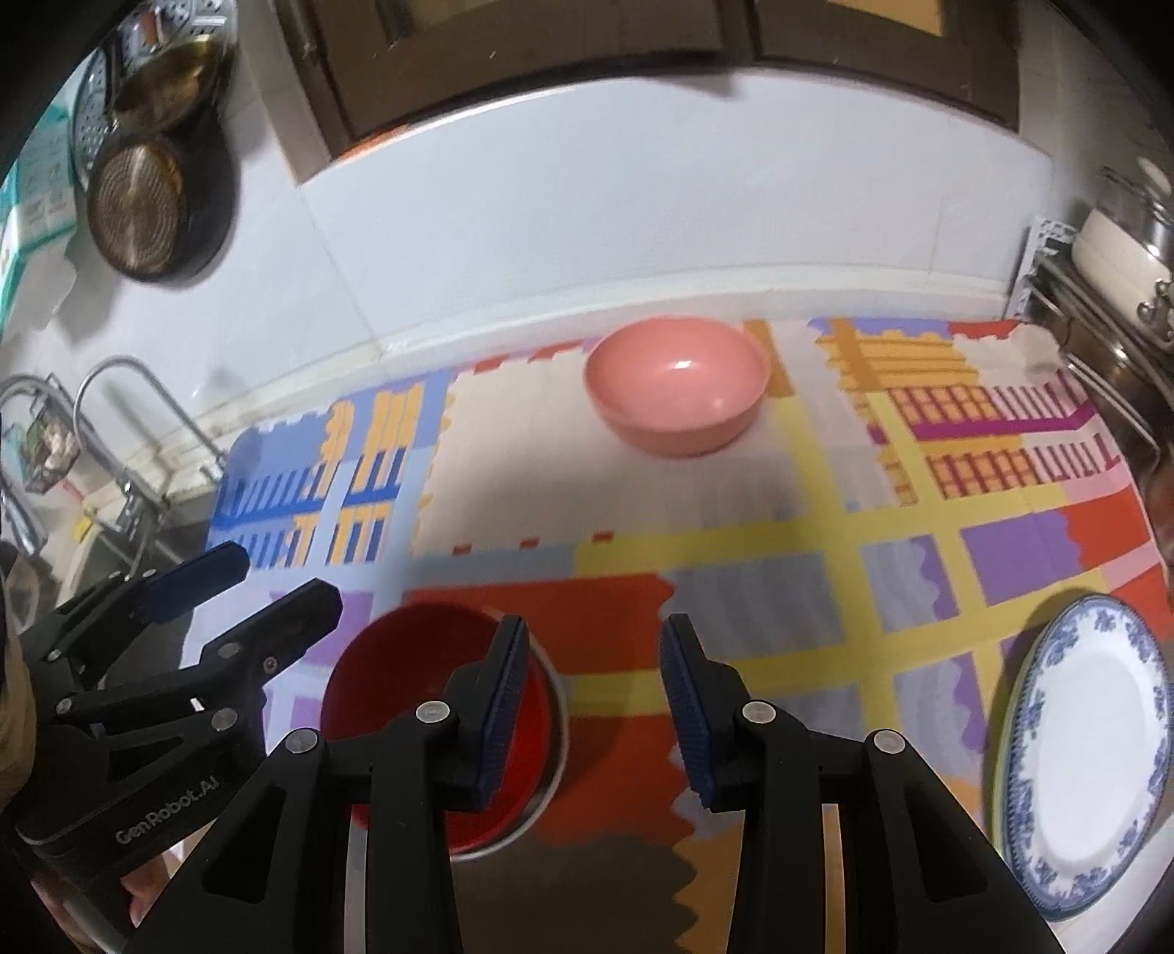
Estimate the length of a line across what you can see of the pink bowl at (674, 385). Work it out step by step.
Actual size ≈ 12.3 cm
Opposite edges: (585, 386), (765, 386)
Apparent size = 765 − 585 = 180 px
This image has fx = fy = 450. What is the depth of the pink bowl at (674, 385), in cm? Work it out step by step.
Depth = focal length × actual size / apparent size = 450 × 12.3 / 180 = 30.8 cm
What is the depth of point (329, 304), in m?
0.356
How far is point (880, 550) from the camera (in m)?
0.242
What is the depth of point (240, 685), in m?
0.074
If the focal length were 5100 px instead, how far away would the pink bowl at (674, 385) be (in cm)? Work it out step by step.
Depth = focal length × actual size / apparent size = 5100 × 12.3 / 180 = 348.5 cm
